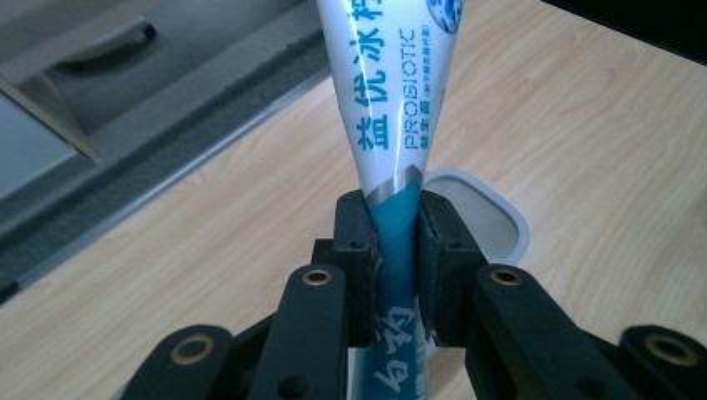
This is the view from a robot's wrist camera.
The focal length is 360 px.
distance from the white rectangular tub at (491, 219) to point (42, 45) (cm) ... 132
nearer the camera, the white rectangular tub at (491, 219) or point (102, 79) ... white rectangular tub at (491, 219)
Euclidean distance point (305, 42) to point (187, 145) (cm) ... 62
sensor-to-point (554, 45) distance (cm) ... 44
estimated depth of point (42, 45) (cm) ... 101
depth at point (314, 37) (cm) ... 146
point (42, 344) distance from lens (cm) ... 33
